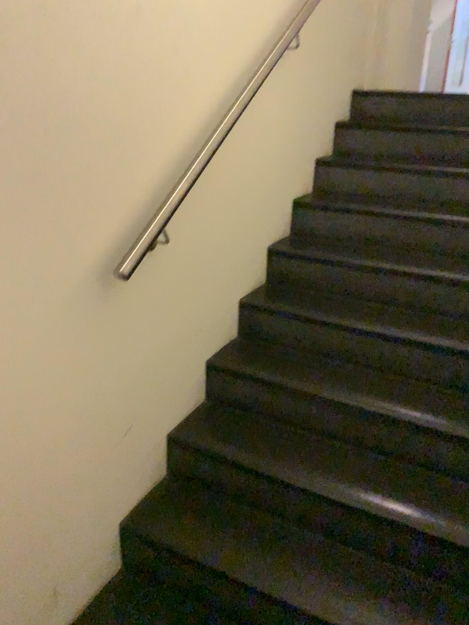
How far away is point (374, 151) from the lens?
2.63 m

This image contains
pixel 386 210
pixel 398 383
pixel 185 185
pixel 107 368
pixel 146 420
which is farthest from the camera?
pixel 386 210

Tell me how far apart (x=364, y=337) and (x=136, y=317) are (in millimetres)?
918

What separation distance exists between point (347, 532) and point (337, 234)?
1.26 m

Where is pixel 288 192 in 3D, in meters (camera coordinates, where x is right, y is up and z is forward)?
(0.25, 0.51, 2.36)

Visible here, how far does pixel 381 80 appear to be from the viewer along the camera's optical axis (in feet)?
10.2

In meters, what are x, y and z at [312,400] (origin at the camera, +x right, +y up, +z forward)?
(0.28, -0.34, 1.85)

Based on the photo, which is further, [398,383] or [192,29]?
[398,383]

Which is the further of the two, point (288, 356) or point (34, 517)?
point (288, 356)

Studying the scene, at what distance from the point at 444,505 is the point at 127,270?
1.13m

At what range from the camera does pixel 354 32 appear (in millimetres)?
2746

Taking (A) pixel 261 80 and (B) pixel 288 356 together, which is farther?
(B) pixel 288 356

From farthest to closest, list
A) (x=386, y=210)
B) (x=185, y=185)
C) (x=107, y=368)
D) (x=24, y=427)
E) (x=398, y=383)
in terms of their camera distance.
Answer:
(x=386, y=210), (x=398, y=383), (x=185, y=185), (x=107, y=368), (x=24, y=427)

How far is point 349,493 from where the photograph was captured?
1.56m

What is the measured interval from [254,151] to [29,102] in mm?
1057

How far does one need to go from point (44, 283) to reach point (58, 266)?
0.18 feet

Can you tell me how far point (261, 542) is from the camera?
61.4 inches

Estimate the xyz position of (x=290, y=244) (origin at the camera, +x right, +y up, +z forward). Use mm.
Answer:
(260, 280, 2365)

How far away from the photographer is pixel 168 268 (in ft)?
5.21

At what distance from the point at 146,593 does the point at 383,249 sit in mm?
1558

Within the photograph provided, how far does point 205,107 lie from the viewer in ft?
5.20

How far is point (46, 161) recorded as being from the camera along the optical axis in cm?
109

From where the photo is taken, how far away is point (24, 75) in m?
1.00
